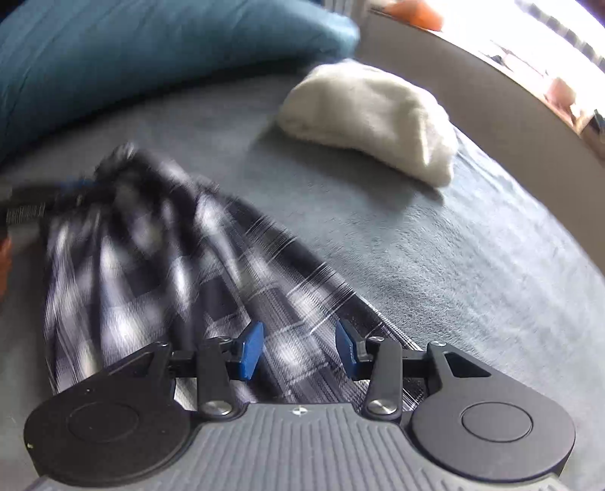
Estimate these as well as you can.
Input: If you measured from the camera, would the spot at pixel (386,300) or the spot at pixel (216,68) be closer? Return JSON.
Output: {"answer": "spot at pixel (386,300)"}
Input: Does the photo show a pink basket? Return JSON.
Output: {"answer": false}
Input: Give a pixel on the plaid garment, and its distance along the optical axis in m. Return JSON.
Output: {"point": [151, 264], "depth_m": 0.18}
